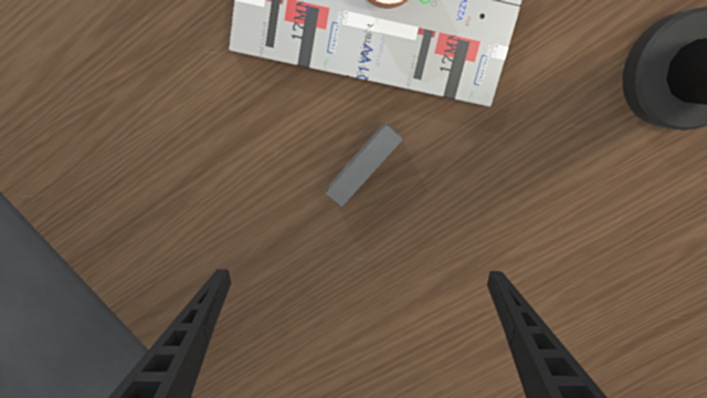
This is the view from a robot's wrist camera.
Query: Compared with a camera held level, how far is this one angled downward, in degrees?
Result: 73°
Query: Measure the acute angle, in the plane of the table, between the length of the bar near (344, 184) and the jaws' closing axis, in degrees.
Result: 49°
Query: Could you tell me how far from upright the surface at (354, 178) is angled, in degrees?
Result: 90°
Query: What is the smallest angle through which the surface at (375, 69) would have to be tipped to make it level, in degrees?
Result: 0°
